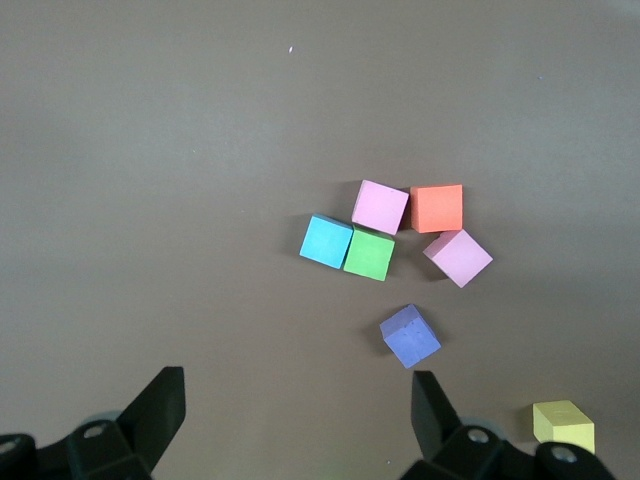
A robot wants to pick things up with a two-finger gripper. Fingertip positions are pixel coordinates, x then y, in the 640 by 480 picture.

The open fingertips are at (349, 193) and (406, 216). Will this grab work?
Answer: Yes

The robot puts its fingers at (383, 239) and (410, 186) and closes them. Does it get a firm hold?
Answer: No

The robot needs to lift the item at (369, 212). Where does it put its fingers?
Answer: [[349, 197], [405, 215]]

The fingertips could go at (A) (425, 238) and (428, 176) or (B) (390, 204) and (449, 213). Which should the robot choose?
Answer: A

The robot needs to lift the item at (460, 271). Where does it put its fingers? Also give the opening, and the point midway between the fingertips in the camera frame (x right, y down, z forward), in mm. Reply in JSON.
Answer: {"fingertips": [[418, 255], [473, 229]], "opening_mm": 87, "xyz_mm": [180, -3, 568]}

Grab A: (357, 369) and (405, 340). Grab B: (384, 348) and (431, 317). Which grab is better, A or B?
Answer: B

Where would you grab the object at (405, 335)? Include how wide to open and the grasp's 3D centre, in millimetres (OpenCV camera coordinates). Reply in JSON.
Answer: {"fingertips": [[387, 349], [431, 319]], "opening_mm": 82, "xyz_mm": [132, 139, 594]}

